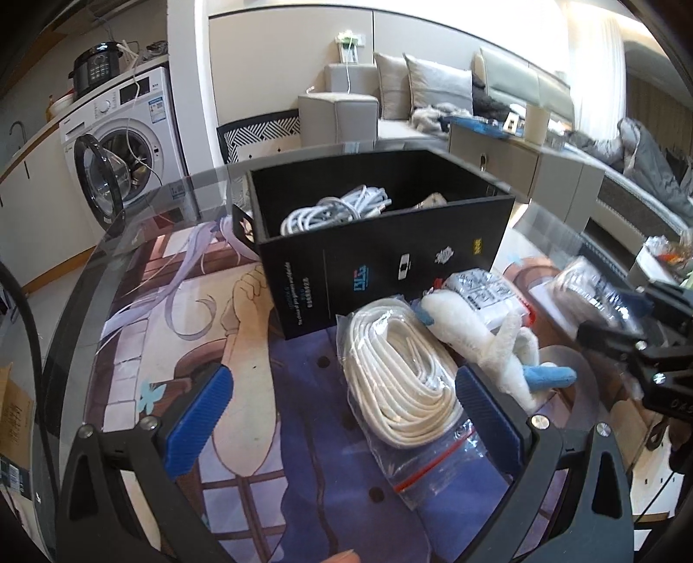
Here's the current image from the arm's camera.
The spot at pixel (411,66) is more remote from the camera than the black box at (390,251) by 928 mm.
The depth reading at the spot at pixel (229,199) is 332 mm.
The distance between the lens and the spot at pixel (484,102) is 1257 mm.
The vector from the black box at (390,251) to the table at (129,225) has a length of 417 mm.
